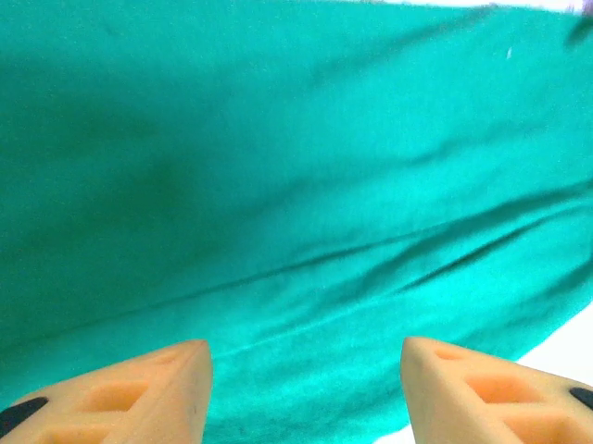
The camera's distance to the point at [29, 352] comes out to 11.6 cm.
Ranking the point at [178, 389] and the point at [59, 23] by depth, the farther comes out as the point at [59, 23].
Seen from the camera, the point at [332, 76] lies further off than the point at [194, 366] by about 7.8 cm.
In this photo, of the point at [184, 383] and the point at [355, 38], the more distant one is the point at [355, 38].
